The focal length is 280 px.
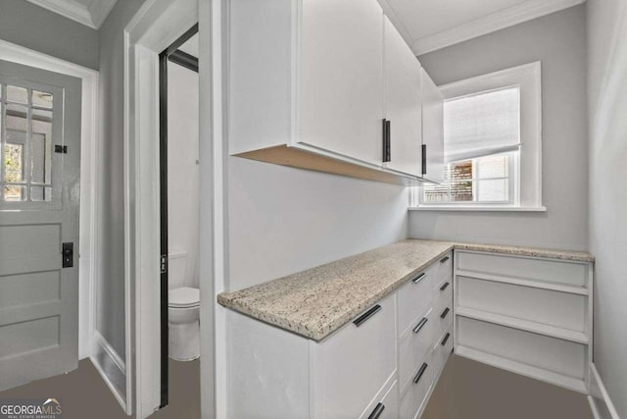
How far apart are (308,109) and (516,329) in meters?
2.36

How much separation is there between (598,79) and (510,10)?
99 centimetres

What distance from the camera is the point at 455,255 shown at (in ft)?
7.73

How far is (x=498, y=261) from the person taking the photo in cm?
221

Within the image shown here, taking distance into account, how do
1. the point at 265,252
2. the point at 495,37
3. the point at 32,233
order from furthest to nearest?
the point at 495,37 > the point at 32,233 > the point at 265,252

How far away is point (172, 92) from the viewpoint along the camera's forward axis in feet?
8.86

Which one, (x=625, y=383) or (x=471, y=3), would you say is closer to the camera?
(x=625, y=383)

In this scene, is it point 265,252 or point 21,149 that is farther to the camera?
point 21,149

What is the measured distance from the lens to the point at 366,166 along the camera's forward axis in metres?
1.37

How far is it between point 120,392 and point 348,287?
171cm

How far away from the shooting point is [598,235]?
175cm

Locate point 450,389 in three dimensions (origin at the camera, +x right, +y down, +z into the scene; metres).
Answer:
(0.93, 1.21, 1.89)

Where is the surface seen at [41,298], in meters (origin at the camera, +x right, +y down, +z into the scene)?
(-1.92, 0.63, 1.97)

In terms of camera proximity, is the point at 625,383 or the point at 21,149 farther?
the point at 21,149

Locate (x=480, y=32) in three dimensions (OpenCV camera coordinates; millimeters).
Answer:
(1459, -1540, 2436)

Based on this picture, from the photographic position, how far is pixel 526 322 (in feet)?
6.93

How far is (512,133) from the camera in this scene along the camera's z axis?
7.63 feet

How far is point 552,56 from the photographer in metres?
2.16

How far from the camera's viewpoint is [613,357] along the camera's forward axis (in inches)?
56.7

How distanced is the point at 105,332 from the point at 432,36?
371 centimetres

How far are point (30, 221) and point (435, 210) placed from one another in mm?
3210

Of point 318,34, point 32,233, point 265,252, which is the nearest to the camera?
point 318,34

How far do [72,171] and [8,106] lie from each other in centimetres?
51
